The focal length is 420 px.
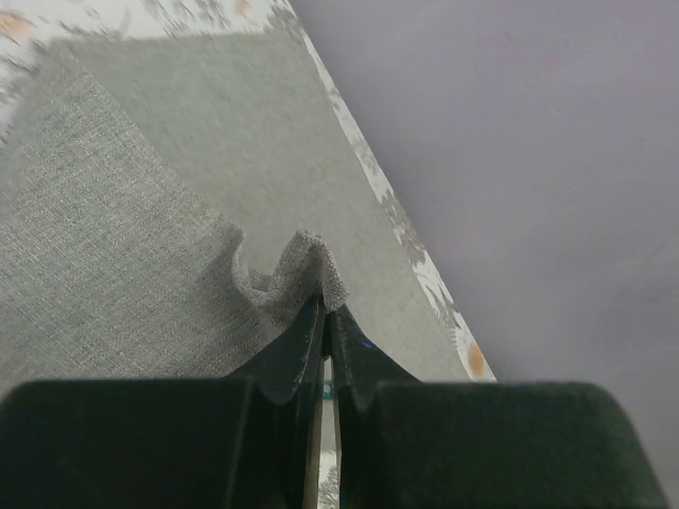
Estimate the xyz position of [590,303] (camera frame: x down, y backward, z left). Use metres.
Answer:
(0.050, -0.452, -0.285)

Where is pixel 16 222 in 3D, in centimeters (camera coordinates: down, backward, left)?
(-1.6, -18.4, 14.1)

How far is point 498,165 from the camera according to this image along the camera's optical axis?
428 mm

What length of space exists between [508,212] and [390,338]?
196mm

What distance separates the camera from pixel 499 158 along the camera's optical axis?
42.4cm

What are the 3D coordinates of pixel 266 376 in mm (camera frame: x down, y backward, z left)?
(22, -78, 12)

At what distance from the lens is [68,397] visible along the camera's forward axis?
3.3 cm

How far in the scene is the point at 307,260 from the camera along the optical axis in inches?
5.36

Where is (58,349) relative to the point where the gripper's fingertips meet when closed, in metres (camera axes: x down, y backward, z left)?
(0.021, -0.028, 0.116)

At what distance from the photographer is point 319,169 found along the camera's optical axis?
364mm

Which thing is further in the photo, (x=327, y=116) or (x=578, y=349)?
(x=578, y=349)

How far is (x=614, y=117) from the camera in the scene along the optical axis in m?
0.362

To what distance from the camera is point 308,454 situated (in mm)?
60

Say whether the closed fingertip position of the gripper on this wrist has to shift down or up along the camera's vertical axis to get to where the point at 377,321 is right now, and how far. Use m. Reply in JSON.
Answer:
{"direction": "down", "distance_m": 0.038}

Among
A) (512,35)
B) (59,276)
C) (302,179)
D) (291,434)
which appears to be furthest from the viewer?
(512,35)

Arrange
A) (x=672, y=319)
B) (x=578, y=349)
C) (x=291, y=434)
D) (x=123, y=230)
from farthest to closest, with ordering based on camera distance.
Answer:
(x=578, y=349) → (x=672, y=319) → (x=123, y=230) → (x=291, y=434)

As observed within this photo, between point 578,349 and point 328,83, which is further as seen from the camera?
point 578,349

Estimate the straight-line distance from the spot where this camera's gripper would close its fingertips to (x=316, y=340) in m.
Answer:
0.047

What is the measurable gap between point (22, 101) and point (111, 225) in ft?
0.256

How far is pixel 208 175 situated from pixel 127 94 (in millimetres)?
66

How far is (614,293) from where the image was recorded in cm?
43.4

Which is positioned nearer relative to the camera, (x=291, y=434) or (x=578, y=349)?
(x=291, y=434)

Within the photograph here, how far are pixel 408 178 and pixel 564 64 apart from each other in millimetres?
184

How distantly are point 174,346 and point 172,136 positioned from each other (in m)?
0.137

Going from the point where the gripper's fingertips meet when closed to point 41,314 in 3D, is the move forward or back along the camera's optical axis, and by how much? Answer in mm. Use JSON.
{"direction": "forward", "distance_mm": 29}

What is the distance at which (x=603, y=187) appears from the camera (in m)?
0.392

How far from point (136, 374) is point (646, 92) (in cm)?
43.0
